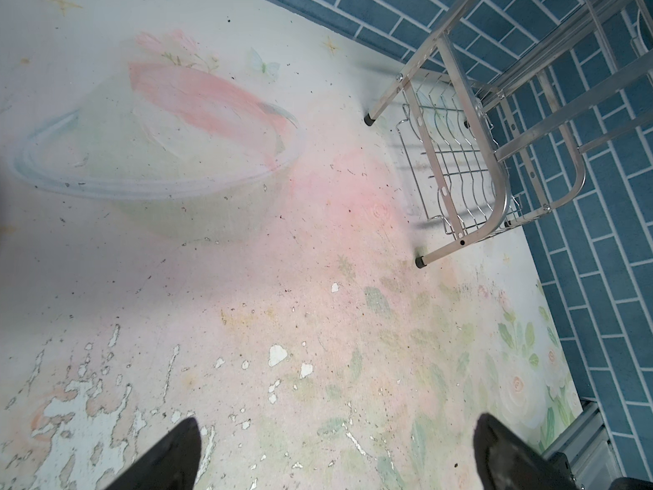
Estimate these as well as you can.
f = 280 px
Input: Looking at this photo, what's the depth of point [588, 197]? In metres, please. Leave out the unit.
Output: 0.570
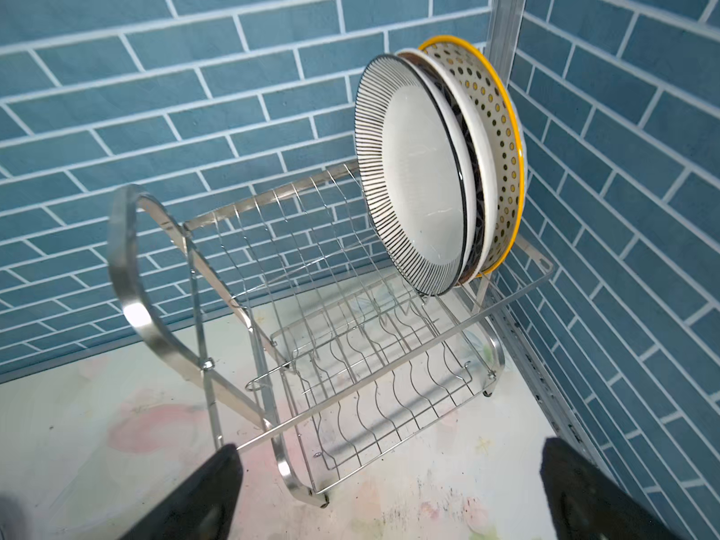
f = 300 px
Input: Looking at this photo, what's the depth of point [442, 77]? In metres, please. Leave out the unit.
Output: 0.220
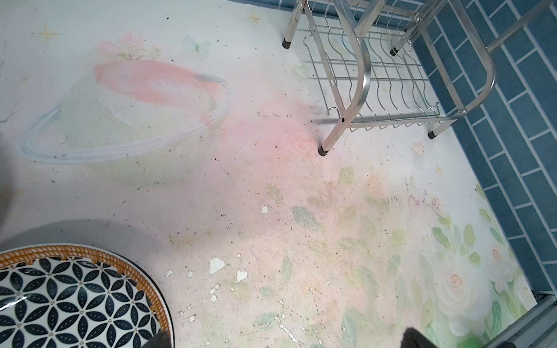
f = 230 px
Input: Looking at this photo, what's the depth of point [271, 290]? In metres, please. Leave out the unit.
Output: 0.298
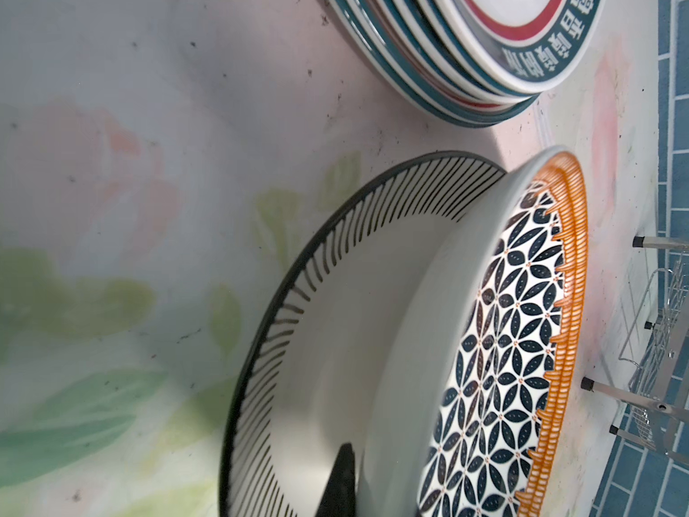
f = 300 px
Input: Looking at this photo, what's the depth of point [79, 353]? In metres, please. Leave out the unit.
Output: 0.092
